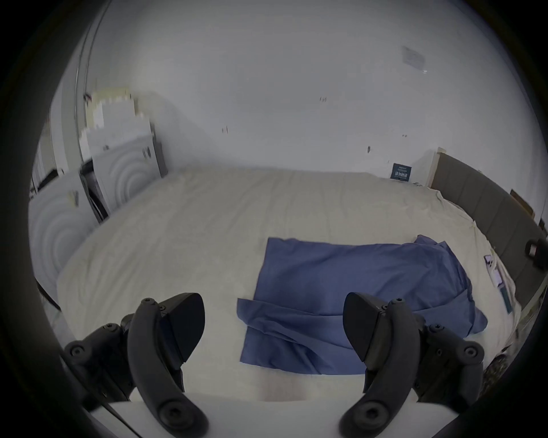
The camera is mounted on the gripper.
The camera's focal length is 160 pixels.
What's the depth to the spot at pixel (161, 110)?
89.3 cm.
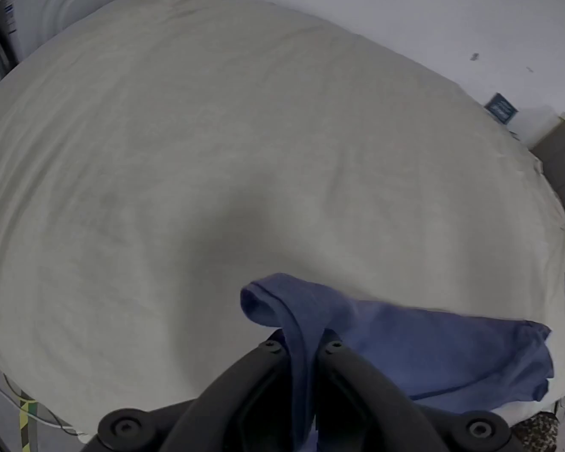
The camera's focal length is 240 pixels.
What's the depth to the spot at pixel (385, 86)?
48.9 cm.
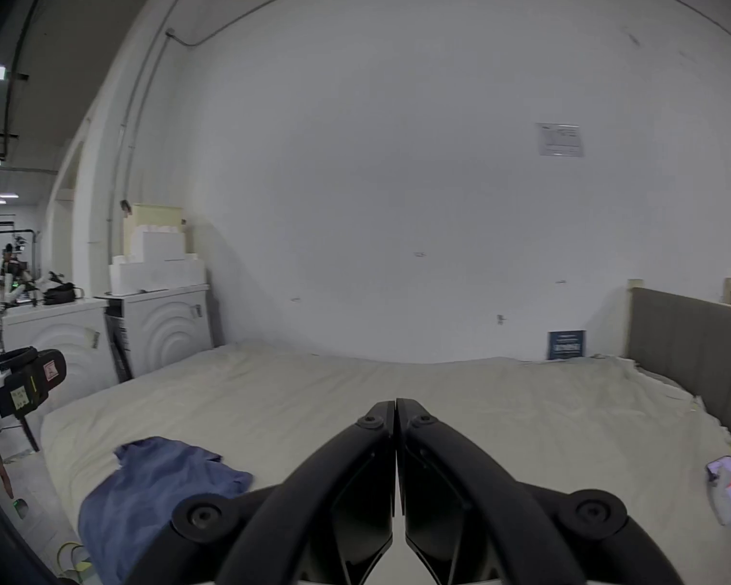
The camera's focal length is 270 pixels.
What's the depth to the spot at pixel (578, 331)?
93.3 cm.
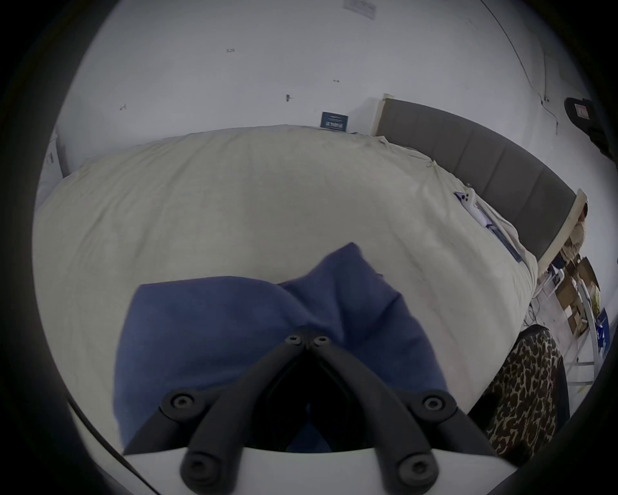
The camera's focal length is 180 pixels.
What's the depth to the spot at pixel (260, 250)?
19.3 cm.
